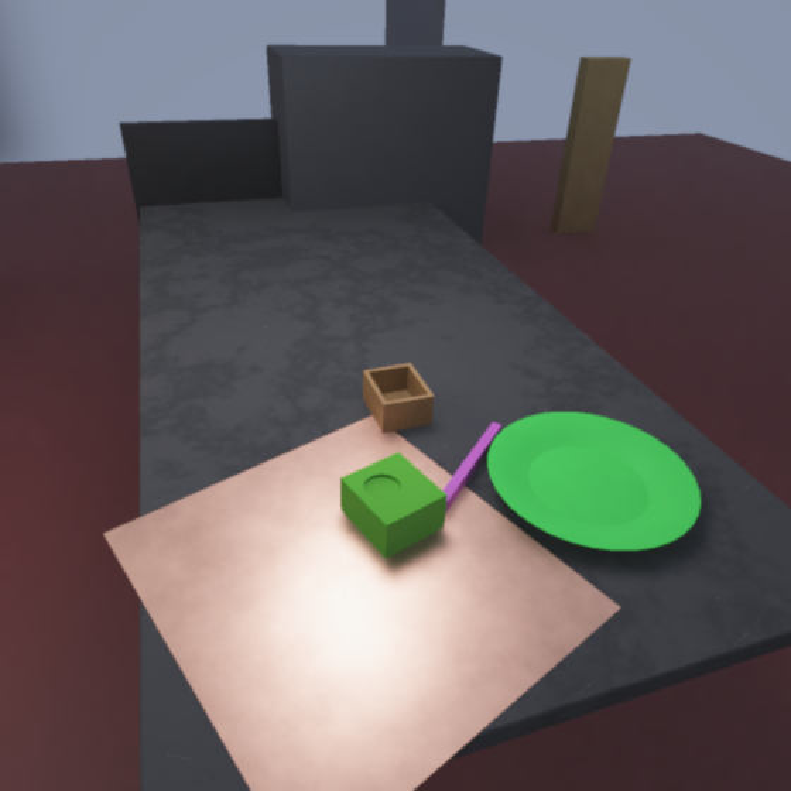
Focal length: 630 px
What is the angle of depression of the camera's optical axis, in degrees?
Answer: about 34°
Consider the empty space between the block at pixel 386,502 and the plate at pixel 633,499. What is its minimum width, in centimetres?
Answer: about 8 centimetres
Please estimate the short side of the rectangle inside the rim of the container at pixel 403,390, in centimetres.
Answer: about 6 centimetres
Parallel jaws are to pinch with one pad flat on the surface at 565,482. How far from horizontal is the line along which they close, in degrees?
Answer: about 90°
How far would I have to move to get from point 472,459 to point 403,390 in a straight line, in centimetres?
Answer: about 19 centimetres
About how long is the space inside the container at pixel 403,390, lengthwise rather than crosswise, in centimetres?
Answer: about 8 centimetres
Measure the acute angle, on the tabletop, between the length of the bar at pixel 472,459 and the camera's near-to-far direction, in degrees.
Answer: about 28°
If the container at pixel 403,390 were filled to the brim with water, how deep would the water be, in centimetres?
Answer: about 4 centimetres
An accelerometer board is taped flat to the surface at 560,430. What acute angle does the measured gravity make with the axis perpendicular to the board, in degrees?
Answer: about 21°
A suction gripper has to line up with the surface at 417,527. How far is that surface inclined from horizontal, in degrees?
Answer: about 90°
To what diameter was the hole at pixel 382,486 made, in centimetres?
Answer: about 4 centimetres
